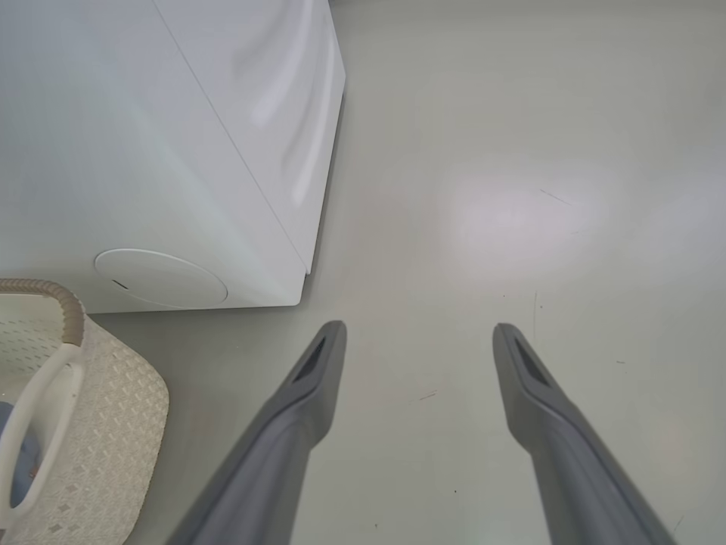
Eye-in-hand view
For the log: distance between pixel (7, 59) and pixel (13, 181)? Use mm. ~101 mm
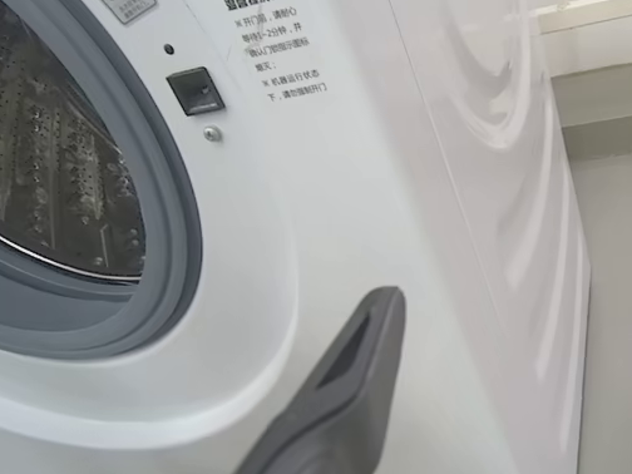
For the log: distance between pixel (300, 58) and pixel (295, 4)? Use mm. ~23 mm
